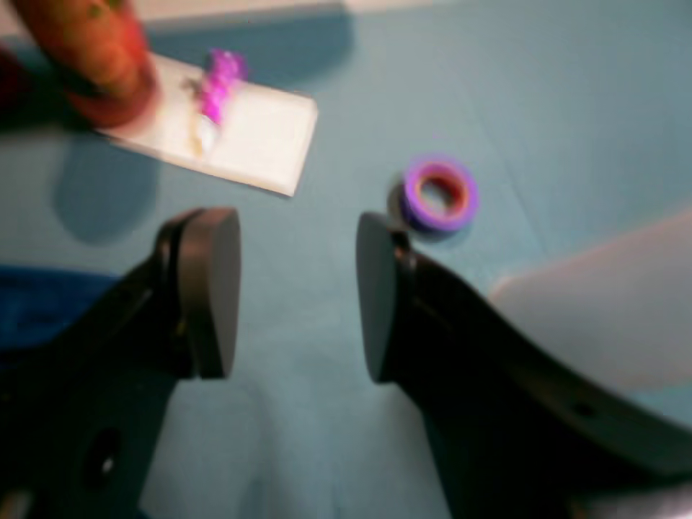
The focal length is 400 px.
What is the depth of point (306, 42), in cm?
31.7
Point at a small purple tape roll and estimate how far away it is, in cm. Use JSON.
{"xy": [436, 170], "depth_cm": 27.4}
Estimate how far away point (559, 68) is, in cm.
33.1
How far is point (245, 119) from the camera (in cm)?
28.7
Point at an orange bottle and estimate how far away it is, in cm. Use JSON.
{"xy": [87, 33], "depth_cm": 20.4}
